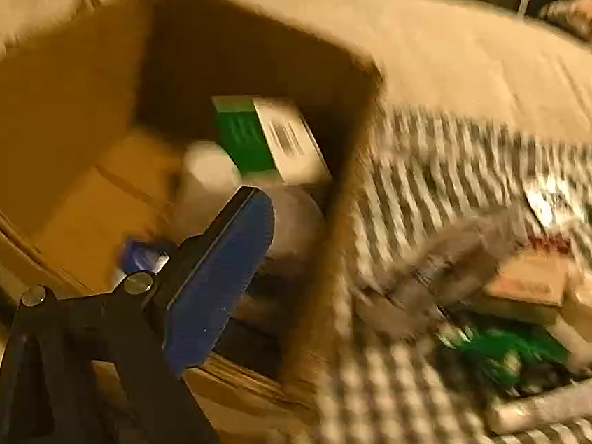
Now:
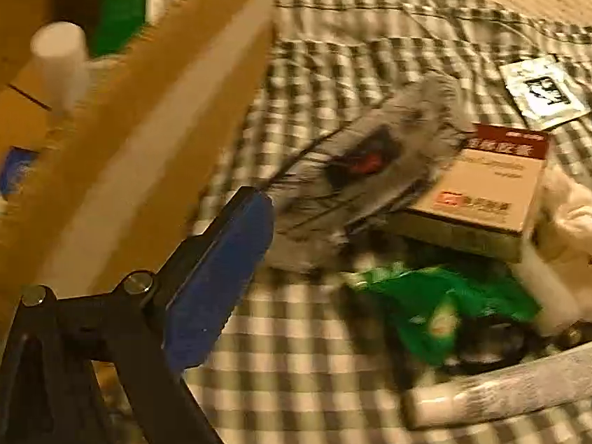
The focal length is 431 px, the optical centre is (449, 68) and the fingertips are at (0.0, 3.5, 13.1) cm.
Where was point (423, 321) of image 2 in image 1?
[497, 363]
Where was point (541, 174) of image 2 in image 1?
[565, 266]
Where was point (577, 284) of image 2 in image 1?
[591, 338]
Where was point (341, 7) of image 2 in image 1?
[397, 131]
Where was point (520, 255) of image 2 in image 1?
[554, 320]
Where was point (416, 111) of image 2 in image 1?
[483, 224]
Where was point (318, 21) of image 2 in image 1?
[380, 142]
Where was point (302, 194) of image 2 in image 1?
[402, 282]
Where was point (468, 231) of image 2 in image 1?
[521, 306]
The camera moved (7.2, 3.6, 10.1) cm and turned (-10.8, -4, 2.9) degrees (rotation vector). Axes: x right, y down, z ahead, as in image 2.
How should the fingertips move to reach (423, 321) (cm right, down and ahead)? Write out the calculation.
Same point in image 1: (497, 363)
Lens distortion: too large to triangulate
Estimated depth: about 17.0 cm
Right of the camera: about -1.2 cm
Down from the camera: about 11.4 cm
Offset = (right, down, depth) - fingertips = (-1.2, 11.4, 17.0) - (0.0, 3.5, 13.1) = (-1.2, 7.9, 3.9) cm
Between the fingers? no
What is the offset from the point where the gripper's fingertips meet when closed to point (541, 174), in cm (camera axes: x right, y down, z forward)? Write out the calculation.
Same point in image 1: (565, 266)
Lens distortion: too large to triangulate
Estimated depth: about 22.2 cm
Right of the camera: about 4.9 cm
Down from the camera: about 5.7 cm
Offset = (right, down, depth) - fingertips = (4.9, 5.7, 22.2) - (0.0, 3.5, 13.1) = (4.9, 2.2, 9.1) cm
Between the fingers? no
